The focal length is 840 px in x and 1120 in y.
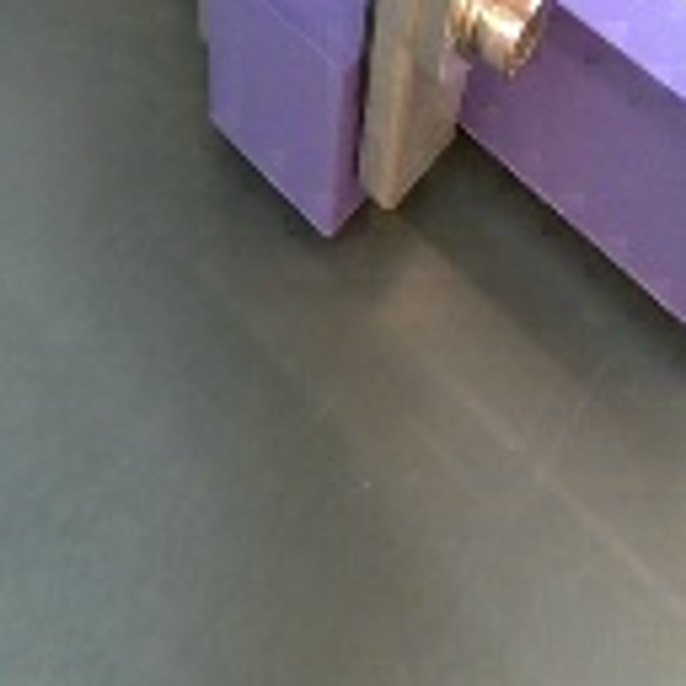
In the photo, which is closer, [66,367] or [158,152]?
[66,367]

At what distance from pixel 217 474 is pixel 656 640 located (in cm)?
6.5

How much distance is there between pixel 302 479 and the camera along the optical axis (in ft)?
0.427

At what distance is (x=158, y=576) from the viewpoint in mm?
122

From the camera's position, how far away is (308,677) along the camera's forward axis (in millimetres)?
118

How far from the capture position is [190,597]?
0.397ft

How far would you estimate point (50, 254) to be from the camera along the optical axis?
0.143 meters

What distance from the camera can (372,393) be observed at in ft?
0.450

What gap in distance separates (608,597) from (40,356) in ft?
0.300

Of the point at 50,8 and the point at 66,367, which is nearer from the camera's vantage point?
the point at 66,367

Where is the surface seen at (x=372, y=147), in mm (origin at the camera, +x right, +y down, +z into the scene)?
(5, -25, 144)

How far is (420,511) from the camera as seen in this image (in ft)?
0.426

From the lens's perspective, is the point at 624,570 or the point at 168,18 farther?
the point at 168,18

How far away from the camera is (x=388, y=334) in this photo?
14.2 centimetres

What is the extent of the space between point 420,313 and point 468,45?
3.5 centimetres

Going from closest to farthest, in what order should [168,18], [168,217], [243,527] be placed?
[243,527] → [168,217] → [168,18]

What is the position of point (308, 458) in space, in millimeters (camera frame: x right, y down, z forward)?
(-6, 13, 132)

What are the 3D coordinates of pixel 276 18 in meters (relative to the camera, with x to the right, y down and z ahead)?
(-0.011, -0.041, 0.138)

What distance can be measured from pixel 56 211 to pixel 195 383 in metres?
0.037

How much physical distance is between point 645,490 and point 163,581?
0.074 metres

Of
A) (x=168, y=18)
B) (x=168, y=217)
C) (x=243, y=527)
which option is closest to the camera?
(x=243, y=527)

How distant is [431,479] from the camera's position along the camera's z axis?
0.434 ft
